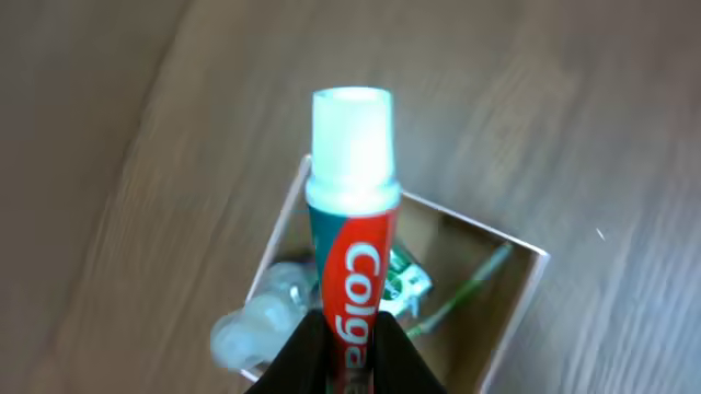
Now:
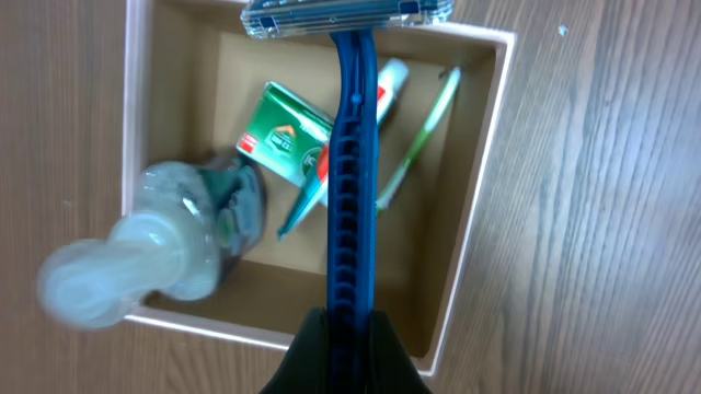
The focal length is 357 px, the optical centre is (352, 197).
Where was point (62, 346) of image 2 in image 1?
[140, 362]
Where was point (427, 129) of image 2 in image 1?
[477, 280]
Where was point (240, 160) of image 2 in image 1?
hidden
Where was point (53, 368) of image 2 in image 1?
[126, 377]
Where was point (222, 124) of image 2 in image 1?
hidden
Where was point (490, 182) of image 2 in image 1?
[521, 336]
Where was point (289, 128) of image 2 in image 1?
hidden
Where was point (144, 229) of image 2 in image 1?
[266, 307]
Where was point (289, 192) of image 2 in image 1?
hidden
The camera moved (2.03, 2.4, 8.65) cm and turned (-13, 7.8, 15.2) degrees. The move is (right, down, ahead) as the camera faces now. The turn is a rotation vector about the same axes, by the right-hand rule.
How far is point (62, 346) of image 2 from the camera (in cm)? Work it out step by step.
Same point in image 1: (140, 362)
Lens distortion: small
With the camera's turn undone = (140, 362) rotated by (13, -7.8, -15.2) degrees = (135, 335)
Parallax in x = 135 − 62 = 73 px
Pixels from centre = 135 − 352 = -217 px
Depth = (focal length × move right − pixels from centre × move ahead) ÷ parallax = (357 × 2.03 − (-217) × 8.65) ÷ 73 = (724.71 − (-1877.05)) ÷ 73 = 2601.76 ÷ 73 = 35.6 cm
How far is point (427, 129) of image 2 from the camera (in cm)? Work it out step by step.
Same point in image 1: (477, 280)
Lens distortion: small
With the camera's turn undone = (477, 280) rotated by (13, -7.8, -15.2) degrees = (429, 170)
Parallax in y = 170 − 129 = 41 px
Pixels from centre = 170 − 197 = -27 px
Depth = (focal length × move down − pixels from centre × move ahead) ÷ parallax = (357 × 2.4 − (-27) × 8.65) ÷ 41 = (856.8 − (-233.55)) ÷ 41 = 1090.35 ÷ 41 = 26.6 cm
